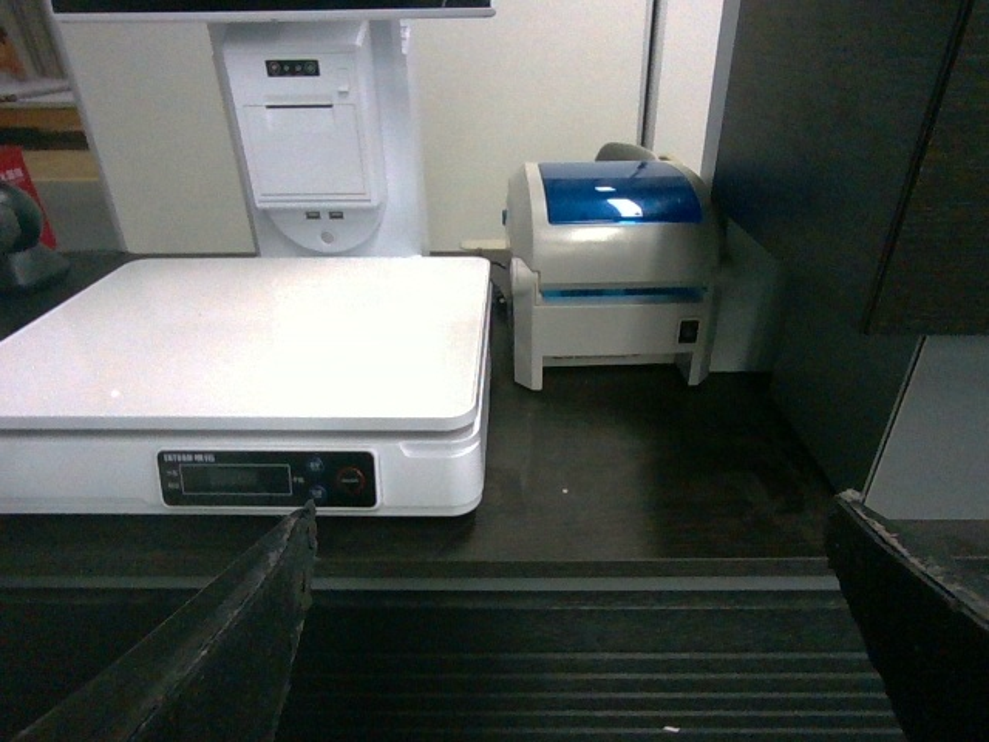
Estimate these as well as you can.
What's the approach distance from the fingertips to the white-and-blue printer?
Approximately 16.0 inches.
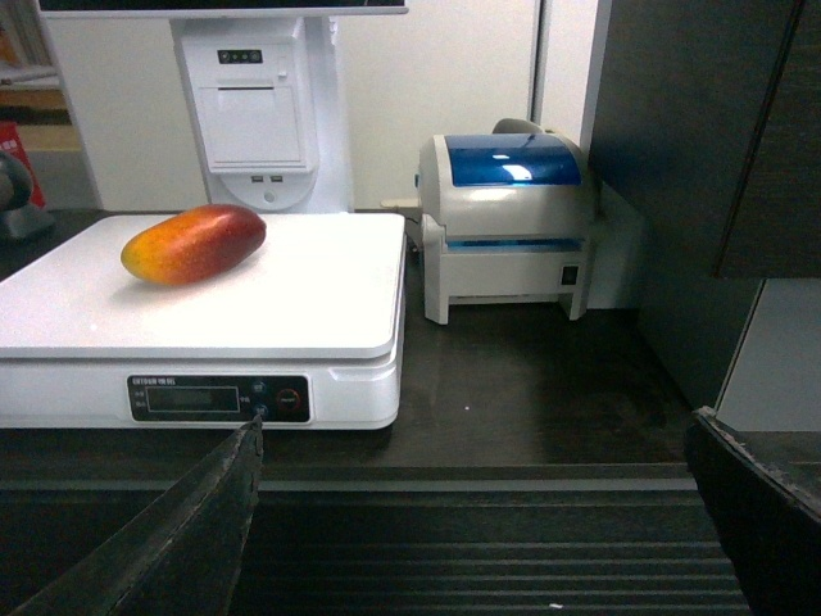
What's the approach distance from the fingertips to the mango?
Approximately 12.6 inches.
